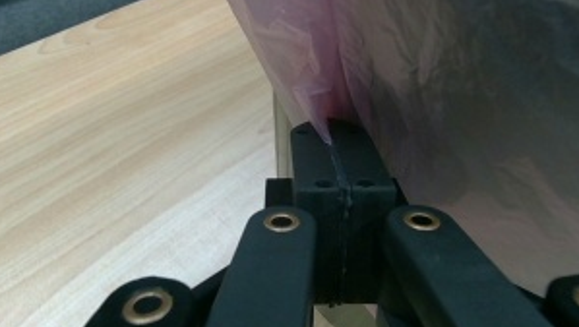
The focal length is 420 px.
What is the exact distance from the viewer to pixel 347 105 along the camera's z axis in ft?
0.440

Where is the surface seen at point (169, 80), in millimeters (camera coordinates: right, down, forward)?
(-88, -61, 306)

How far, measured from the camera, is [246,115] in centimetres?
29.1

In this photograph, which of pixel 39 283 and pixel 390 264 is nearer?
pixel 390 264

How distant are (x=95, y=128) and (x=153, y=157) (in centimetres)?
4.7

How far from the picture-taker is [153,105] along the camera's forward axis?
0.289 meters

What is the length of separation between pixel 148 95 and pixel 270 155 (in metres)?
0.099

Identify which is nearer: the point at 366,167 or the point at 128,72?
the point at 366,167

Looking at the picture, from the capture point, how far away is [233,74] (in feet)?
1.037

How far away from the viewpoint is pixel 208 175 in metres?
0.256

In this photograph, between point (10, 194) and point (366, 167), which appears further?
point (10, 194)

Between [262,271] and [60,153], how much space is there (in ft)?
0.777

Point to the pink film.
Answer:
(322,117)

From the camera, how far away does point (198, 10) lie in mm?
364

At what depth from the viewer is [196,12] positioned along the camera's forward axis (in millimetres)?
362

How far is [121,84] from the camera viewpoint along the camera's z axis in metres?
0.298

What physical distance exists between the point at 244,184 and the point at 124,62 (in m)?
0.143

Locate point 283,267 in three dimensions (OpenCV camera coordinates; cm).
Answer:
(-0.1, 1.6, 6.4)
